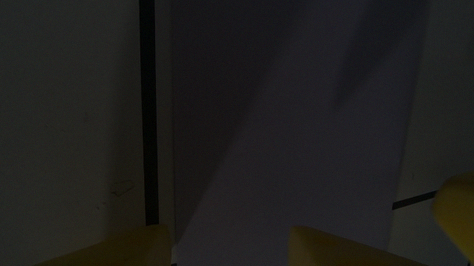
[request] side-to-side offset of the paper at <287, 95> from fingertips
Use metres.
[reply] Right: 0.020 meters
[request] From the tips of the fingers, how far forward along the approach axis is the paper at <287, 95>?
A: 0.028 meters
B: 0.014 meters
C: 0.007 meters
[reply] A
